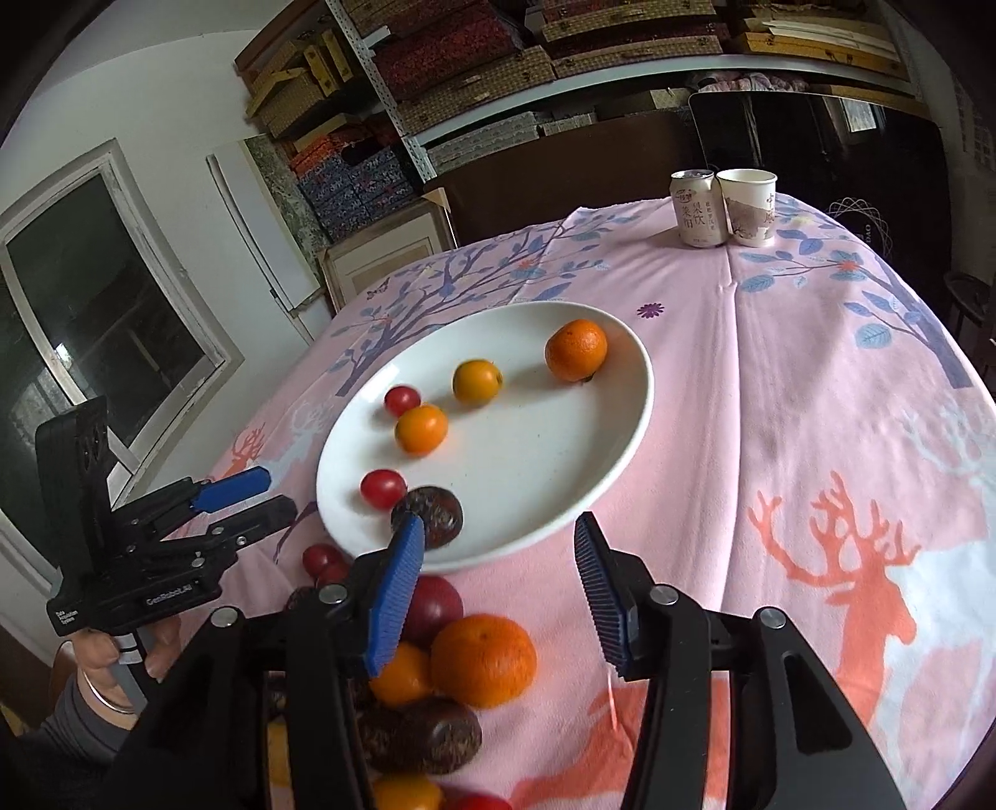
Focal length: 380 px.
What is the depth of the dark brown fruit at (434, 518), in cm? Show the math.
True size ≈ 4.0 cm
Endpoints: (399, 499), (459, 532)
Size in pixels = √((459 - 399)² + (532 - 499)²) = 68 px
Depth = focal length · true size / size in pixels = 380 · 4.0 / 68 = 22.4 cm
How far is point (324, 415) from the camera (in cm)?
42.3
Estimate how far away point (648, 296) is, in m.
0.340
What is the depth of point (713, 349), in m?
0.255
